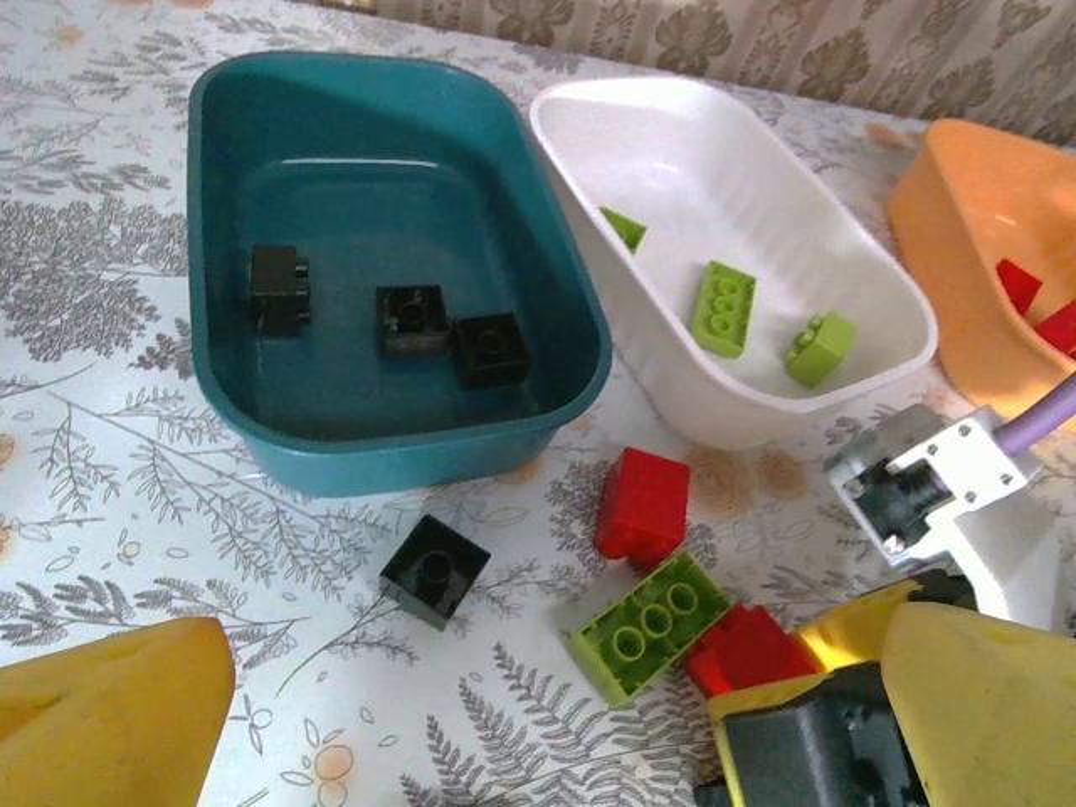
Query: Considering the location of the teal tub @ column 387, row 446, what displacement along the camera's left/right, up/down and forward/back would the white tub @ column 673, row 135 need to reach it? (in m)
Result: left 0.143, down 0.200, back 0.219
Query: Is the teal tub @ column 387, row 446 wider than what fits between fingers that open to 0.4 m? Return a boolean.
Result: false
